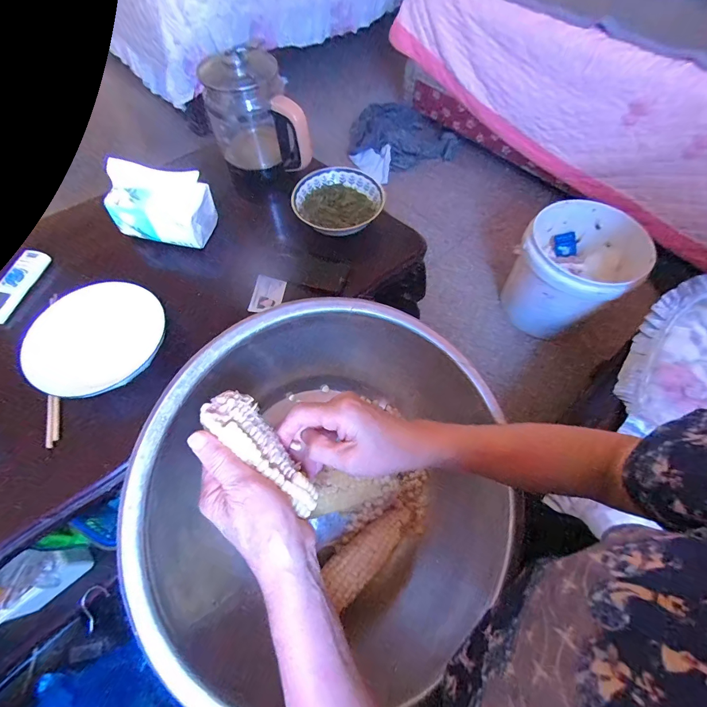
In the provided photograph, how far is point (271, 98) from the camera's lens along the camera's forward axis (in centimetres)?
65.1

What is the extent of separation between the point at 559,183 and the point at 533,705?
1507 mm

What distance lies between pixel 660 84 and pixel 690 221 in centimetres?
40.1

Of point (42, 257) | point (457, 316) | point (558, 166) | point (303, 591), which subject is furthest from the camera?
point (558, 166)

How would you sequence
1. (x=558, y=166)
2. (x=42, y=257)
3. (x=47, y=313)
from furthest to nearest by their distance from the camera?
1. (x=558, y=166)
2. (x=42, y=257)
3. (x=47, y=313)

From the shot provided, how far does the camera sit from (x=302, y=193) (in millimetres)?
704

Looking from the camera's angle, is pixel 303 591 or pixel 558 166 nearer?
pixel 303 591

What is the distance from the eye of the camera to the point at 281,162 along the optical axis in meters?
0.747

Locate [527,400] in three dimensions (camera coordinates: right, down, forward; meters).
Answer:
(0.486, 0.132, 0.988)

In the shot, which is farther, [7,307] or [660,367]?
[660,367]

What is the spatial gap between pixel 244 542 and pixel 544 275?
0.910 m

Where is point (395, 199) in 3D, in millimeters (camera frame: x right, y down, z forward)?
(163, -601, 1383)

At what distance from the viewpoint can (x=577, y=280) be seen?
0.852 meters

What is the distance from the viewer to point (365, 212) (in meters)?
0.701

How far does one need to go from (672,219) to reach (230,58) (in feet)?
4.261

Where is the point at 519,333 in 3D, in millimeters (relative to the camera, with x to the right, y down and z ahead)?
(514, -63, 1097)

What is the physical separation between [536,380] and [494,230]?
59.7 centimetres

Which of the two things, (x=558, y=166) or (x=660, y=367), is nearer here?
(x=660, y=367)

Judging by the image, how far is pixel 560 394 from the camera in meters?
0.996

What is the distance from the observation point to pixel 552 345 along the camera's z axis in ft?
3.553

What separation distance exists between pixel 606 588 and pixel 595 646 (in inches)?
1.20

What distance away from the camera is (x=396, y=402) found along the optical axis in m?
0.481

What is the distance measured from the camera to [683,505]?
10.38 inches
